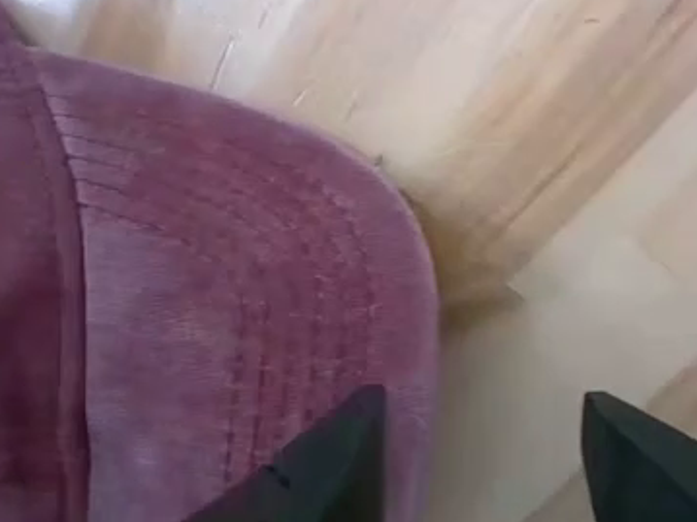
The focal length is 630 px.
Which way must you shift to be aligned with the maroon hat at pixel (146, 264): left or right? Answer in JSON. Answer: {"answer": "left"}
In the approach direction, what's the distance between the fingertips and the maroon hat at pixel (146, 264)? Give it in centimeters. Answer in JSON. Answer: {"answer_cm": 4.8}
